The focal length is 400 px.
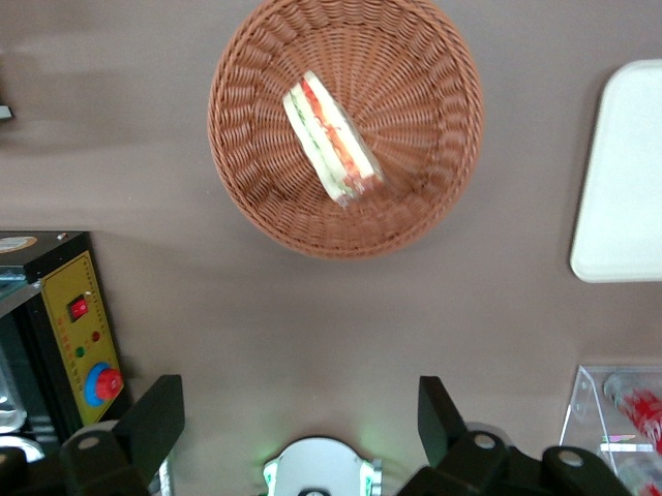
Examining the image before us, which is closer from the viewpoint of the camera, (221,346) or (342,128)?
(342,128)

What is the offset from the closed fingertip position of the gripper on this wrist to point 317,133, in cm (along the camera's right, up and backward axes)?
(-0.5, 17.1, -23.4)

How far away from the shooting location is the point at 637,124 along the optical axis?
18.26 inches

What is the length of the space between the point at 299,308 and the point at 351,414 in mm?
211

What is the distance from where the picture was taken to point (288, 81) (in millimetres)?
451

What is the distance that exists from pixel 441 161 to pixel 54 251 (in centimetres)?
46.8

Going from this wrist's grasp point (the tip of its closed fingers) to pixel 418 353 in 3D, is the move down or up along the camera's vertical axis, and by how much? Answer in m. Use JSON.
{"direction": "down", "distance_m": 0.098}

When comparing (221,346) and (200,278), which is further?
(221,346)

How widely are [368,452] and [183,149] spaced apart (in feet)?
1.825

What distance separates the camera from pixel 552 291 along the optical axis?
0.551 metres

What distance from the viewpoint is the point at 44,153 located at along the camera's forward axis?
1.648 ft

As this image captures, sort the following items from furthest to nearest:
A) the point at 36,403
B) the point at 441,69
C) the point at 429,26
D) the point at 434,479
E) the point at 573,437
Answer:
the point at 573,437
the point at 36,403
the point at 441,69
the point at 429,26
the point at 434,479

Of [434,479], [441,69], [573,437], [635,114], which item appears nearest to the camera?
[434,479]

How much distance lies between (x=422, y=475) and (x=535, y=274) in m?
0.523

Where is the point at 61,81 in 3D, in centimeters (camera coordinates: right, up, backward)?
(-32.0, 20.3, -46.9)

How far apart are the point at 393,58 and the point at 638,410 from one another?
56.1cm

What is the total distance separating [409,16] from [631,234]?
39.4cm

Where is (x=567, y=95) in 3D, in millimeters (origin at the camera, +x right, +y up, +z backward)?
(267, 181, -456)

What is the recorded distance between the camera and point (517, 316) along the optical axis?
568 mm

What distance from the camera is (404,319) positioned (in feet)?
1.889

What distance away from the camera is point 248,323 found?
1.927 feet

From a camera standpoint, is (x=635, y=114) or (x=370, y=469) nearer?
(x=635, y=114)

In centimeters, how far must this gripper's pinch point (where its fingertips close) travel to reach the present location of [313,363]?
46.1

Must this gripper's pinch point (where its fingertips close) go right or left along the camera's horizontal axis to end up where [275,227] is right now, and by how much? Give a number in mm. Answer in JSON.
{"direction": "left", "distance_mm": 57}

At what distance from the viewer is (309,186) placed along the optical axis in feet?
1.617

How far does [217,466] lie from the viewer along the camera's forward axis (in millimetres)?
702

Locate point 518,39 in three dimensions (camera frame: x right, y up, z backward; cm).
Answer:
(20.3, 23.5, -43.7)
